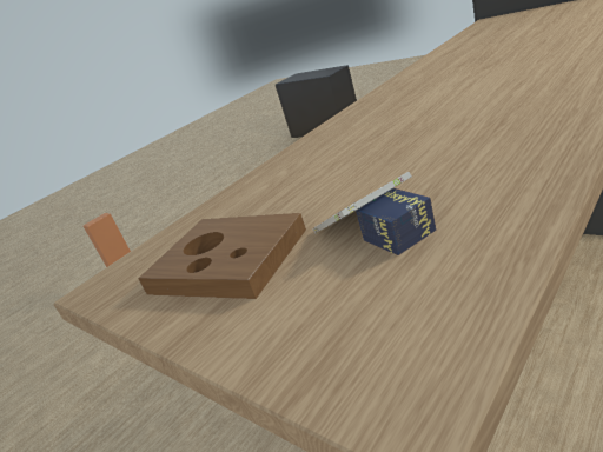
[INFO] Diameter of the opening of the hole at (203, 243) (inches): 2
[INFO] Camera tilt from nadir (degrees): 64
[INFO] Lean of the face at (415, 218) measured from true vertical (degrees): 0
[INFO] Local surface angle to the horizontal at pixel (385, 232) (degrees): 90
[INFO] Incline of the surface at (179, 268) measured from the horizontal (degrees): 0
